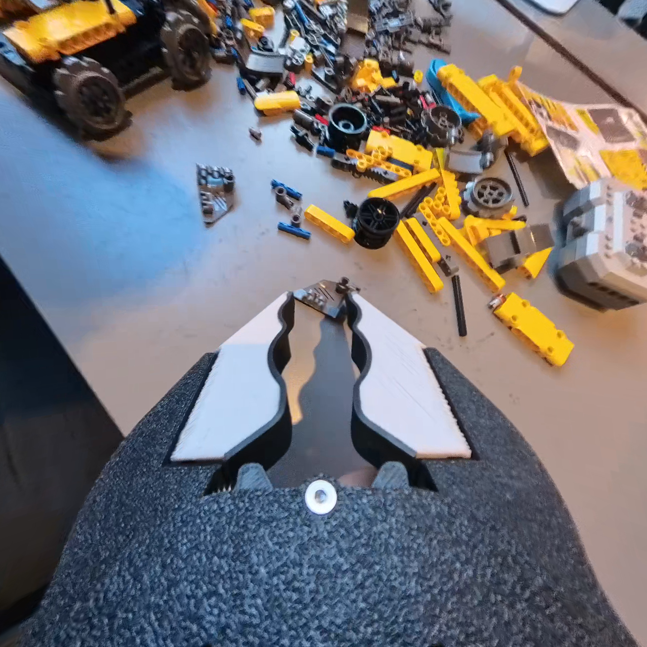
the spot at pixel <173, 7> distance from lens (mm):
200
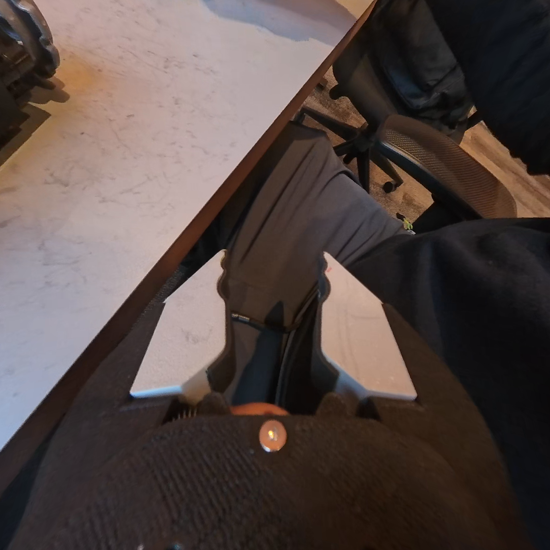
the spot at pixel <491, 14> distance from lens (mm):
200
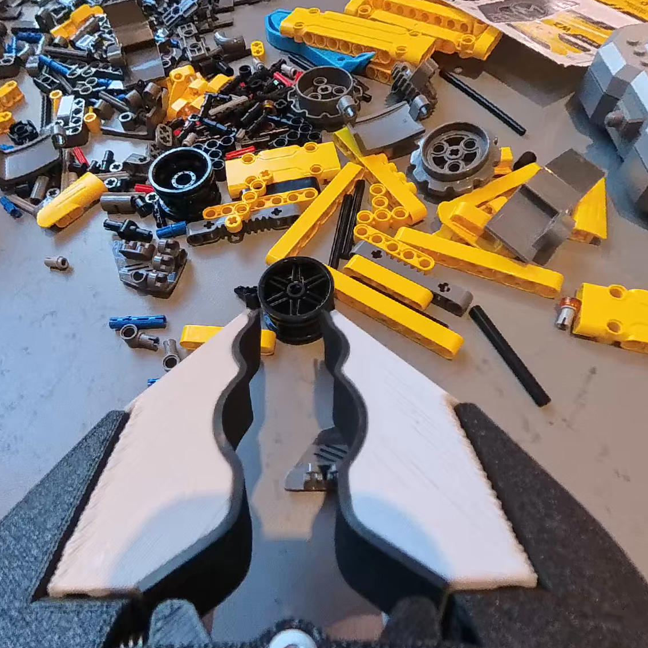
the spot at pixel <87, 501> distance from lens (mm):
70
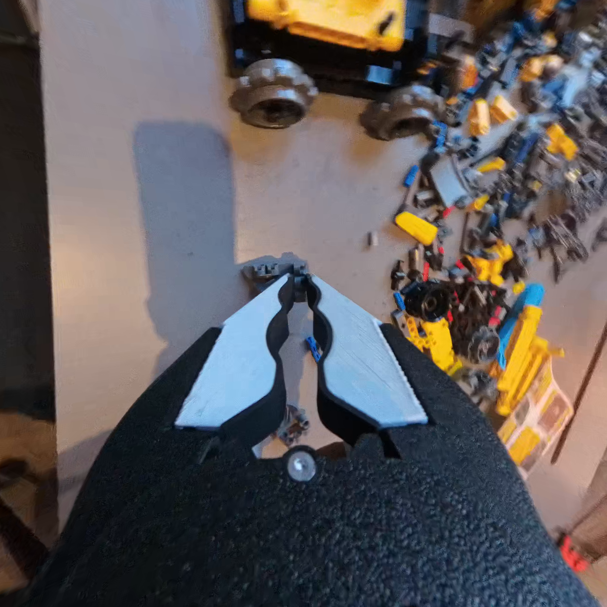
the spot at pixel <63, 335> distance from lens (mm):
137
